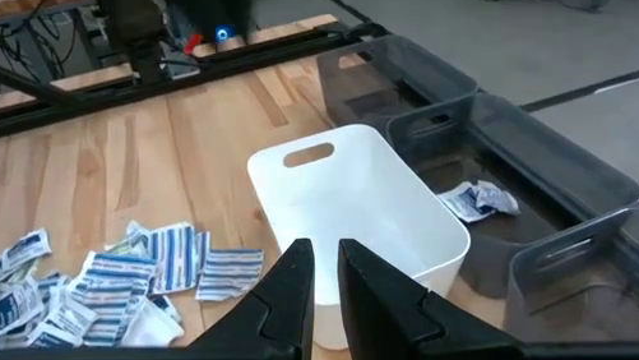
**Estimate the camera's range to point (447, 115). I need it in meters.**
0.477 m

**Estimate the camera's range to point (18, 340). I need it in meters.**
0.347 m

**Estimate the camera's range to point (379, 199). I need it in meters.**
0.466 m

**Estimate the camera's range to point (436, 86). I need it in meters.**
0.553 m

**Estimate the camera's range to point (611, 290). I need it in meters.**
0.365 m

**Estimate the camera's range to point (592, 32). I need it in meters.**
2.721 m

